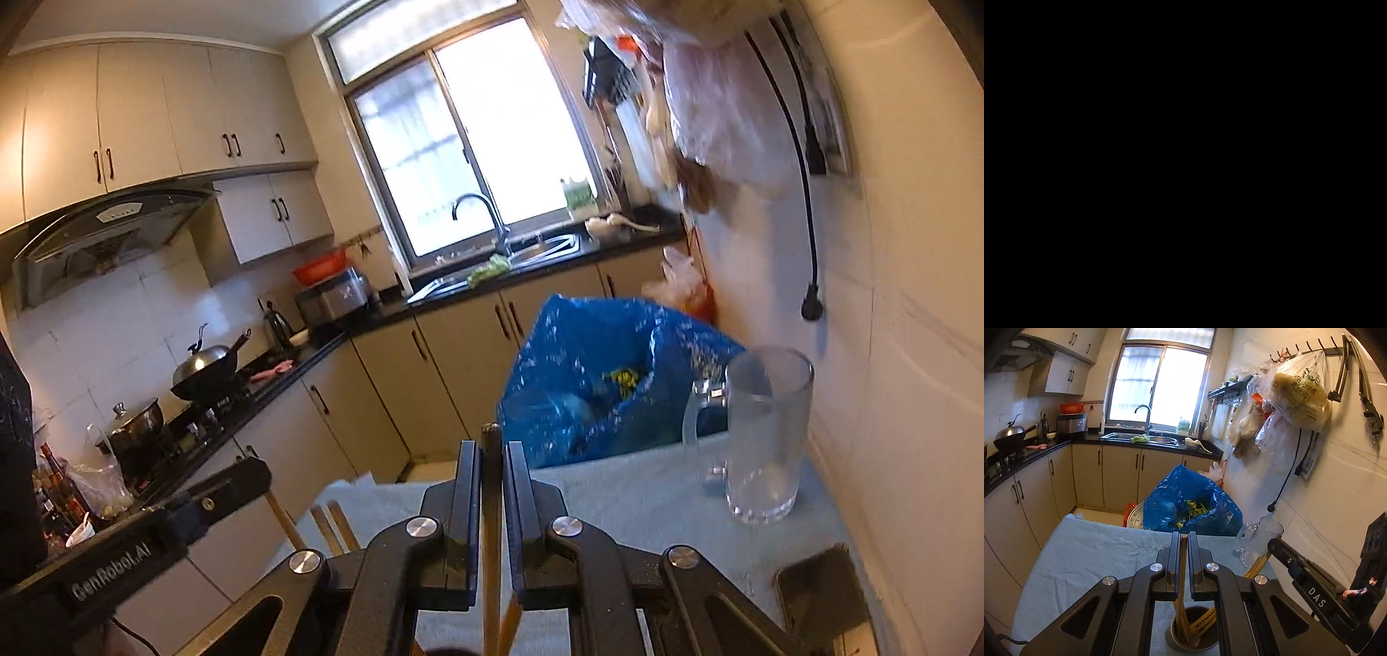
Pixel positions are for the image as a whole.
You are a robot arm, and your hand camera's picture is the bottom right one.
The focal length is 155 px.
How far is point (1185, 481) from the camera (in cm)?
71.5
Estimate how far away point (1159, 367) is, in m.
1.350
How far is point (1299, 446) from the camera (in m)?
0.461
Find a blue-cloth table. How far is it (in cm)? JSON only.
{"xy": [1085, 555], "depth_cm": 32.3}
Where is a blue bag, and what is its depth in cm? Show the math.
Pixel: (1193, 499)
Edge pixels: (1147, 496), (1235, 503)
Span in the image = √((1235 − 1147)² + (503 − 496)²) = 88 px
Real span ≈ 41.5 cm
Depth = focal length × real span ÷ span in the image = 155 × 41.5 ÷ 88 = 73.1 cm
